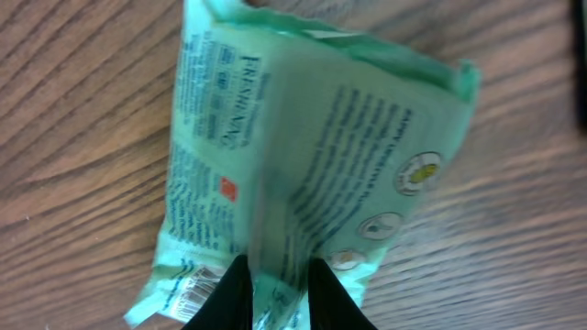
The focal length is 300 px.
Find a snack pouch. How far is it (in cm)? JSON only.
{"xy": [323, 115], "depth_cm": 10.0}
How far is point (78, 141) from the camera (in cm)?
11.5
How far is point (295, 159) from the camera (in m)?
0.105
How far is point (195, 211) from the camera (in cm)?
11.5
